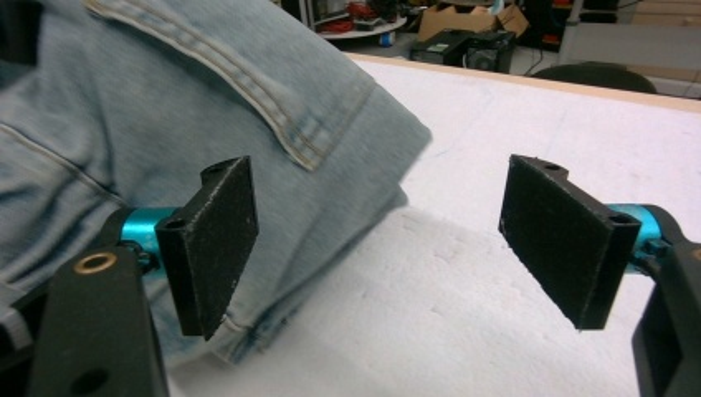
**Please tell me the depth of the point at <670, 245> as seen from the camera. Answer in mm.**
approximately 76 mm

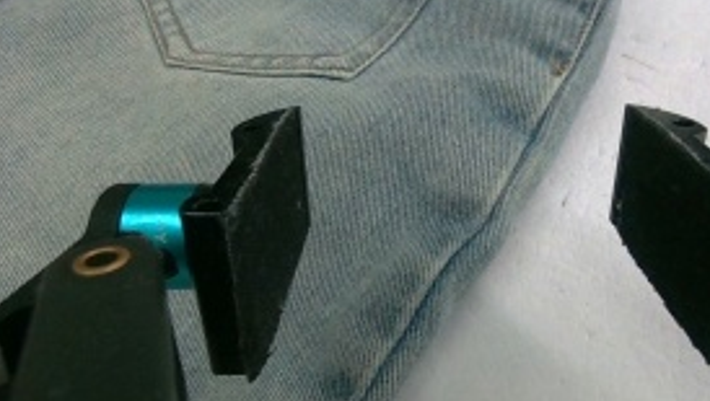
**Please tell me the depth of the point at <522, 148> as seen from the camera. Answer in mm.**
approximately 157 mm

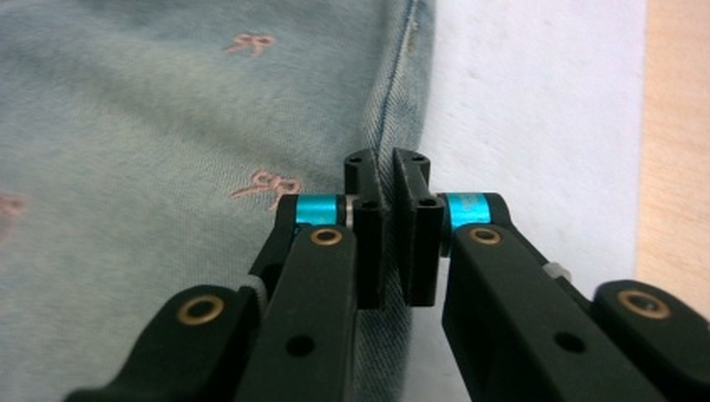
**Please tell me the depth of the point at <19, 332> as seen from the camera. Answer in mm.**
approximately 90 mm

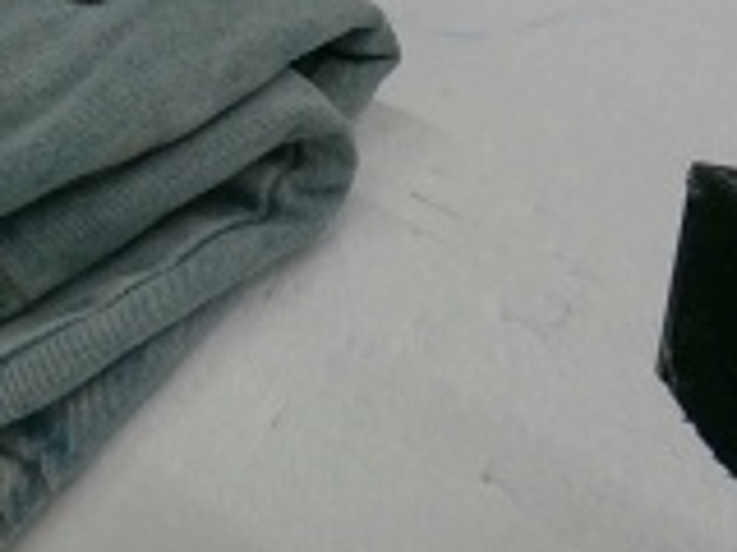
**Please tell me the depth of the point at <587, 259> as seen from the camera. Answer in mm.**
approximately 214 mm

